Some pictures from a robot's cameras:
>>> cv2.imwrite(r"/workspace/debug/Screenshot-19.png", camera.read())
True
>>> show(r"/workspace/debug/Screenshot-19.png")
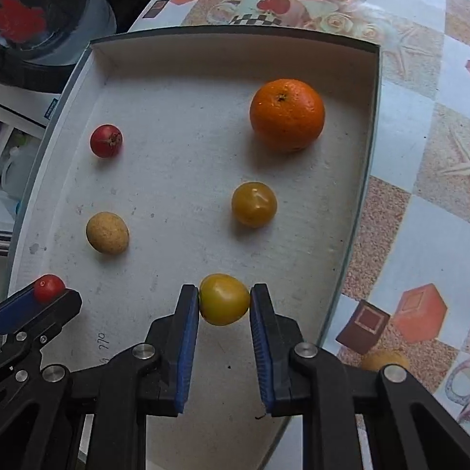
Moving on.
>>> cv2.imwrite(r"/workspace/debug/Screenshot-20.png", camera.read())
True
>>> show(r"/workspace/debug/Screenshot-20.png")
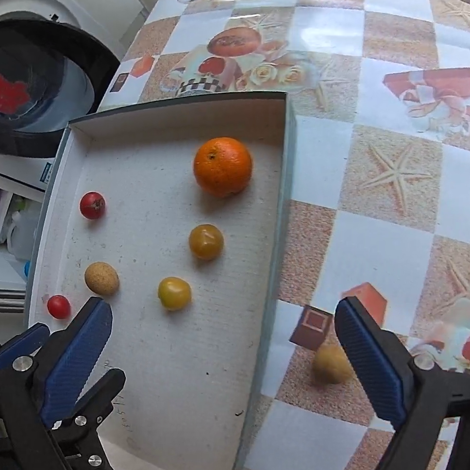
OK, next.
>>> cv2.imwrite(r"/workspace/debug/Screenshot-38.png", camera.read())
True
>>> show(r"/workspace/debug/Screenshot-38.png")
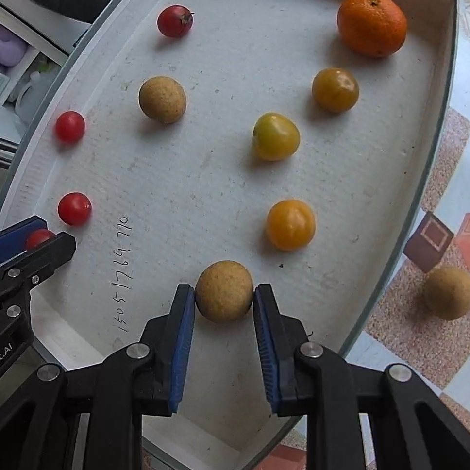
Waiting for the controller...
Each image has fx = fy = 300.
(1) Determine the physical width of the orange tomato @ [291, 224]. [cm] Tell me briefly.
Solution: Just about 2.2 cm.
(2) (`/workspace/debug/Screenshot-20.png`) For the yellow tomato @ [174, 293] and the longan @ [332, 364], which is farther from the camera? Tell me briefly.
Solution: It would be the yellow tomato.
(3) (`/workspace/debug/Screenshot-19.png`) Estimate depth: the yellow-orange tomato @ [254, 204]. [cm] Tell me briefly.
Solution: Roughly 13.9 cm.
